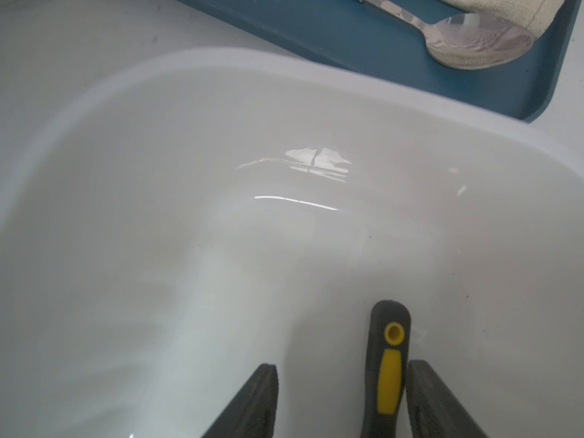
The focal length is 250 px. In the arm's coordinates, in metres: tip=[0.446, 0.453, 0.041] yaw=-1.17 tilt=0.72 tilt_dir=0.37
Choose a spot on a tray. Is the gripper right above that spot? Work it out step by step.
Tray: pixel (343, 34)
Going straight down, the gripper lands at: (330, 358)
Offset right in the image ≈ 0.007 m
Offset up in the image ≈ 0.160 m
Image right, in the arm's axes = (cos(yaw), sin(yaw)) = (cos(-1.17), sin(-1.17)) = (0.390, -0.921)
Image up, in the arm's axes = (-sin(yaw), cos(yaw)) = (0.921, 0.390)
Move = offset right * image right + offset up * image up = 0.007 * (0.390, -0.921) + 0.160 * (0.921, 0.390) = (0.150, 0.056) m
Goal = tip + move = (0.446, 0.453) + (0.150, 0.056) = (0.596, 0.509) m
Length of the move = sqrt(0.150^2 + 0.056^2) = 0.160 m
Lined up (within 0.02 m)? 0.160 >= 0.02, so no
